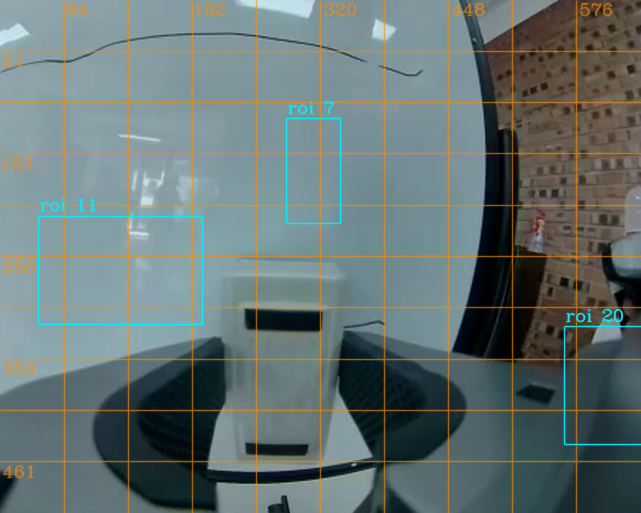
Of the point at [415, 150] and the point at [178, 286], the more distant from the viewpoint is the point at [415, 150].
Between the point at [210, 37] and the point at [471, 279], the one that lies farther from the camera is the point at [471, 279].
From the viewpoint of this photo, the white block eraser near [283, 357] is 0.088 meters away.
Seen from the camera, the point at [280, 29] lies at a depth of 0.091 meters.
